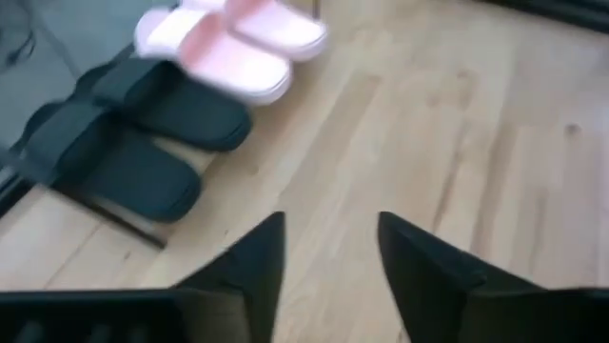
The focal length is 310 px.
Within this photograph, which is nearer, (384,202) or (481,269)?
(481,269)

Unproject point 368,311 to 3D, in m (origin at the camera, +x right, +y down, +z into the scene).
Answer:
(0.068, 0.150, 0.337)

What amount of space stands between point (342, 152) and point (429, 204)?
0.442ft

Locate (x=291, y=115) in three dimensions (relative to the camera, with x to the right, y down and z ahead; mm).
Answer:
(-23, -88, 466)

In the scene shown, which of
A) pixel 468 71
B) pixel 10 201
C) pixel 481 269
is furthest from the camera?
pixel 468 71

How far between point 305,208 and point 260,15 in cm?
30.5

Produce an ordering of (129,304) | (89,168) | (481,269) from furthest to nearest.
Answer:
(89,168)
(481,269)
(129,304)

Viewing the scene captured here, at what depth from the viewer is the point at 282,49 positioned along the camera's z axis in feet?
1.421

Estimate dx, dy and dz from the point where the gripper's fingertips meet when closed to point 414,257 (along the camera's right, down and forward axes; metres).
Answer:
(0.017, 0.002, -0.031)

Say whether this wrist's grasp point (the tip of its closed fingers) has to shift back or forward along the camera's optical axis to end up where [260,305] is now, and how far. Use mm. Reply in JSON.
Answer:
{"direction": "back", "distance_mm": 40}

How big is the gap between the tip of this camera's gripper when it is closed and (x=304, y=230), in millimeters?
276

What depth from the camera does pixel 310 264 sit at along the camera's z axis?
361 millimetres

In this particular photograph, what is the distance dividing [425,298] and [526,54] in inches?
25.01

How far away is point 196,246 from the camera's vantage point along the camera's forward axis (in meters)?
0.371

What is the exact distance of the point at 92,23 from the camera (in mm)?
1944

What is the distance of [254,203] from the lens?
1.306 feet

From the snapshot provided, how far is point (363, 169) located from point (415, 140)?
93 mm

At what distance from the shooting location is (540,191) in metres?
0.408

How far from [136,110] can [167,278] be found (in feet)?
0.659

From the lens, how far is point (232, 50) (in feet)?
1.427

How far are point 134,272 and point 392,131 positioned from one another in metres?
0.385

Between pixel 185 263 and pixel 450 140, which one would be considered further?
pixel 450 140

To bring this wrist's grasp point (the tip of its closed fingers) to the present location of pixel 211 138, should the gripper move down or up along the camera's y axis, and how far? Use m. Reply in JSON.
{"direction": "up", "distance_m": 0.060}

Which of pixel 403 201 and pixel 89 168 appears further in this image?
pixel 403 201

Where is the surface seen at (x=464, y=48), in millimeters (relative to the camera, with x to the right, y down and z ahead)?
(282, -225, 545)

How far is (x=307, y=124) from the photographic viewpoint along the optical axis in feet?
1.508

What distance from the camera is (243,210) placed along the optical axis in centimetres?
39.4
